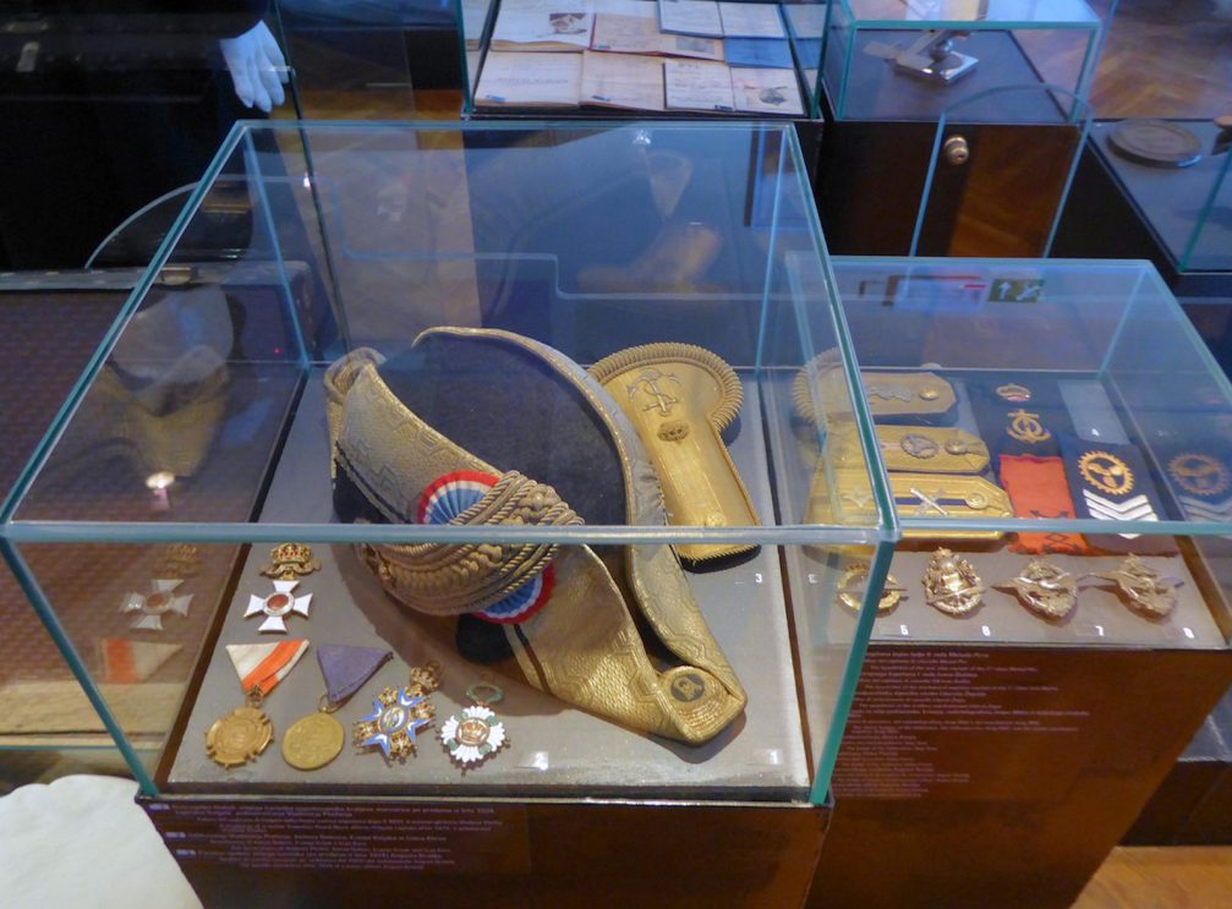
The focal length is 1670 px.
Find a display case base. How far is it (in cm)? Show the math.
Location: (489, 852)
Opposite edges: (169, 847), (820, 852)
Size in pixels = √((820 − 169)² + (852 − 847)²) = 651 px
True size ≈ 48.7 cm
Depth = focal length × true size / size in pixels = 1670 × 48.7 / 651 = 124.9 cm
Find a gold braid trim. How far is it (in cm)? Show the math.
Location: (474, 562)
Opposite edges: (394, 593), (567, 505)
Size in pixels = √((567 − 394)² + (593 − 505)²) = 194 px
True size ≈ 13.3 cm
Depth = focal length × true size / size in pixels = 1670 × 13.3 / 194 = 114.5 cm
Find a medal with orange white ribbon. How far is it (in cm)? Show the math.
Location: (256, 688)
Opposite edges: (224, 766), (282, 641)
Size in pixels = √((282 − 224)² + (766 − 641)²) = 138 px
True size ≈ 10.2 cm
Depth = focal length × true size / size in pixels = 1670 × 10.2 / 138 = 123.4 cm
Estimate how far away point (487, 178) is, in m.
1.52
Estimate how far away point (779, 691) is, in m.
1.25
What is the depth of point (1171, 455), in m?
1.34
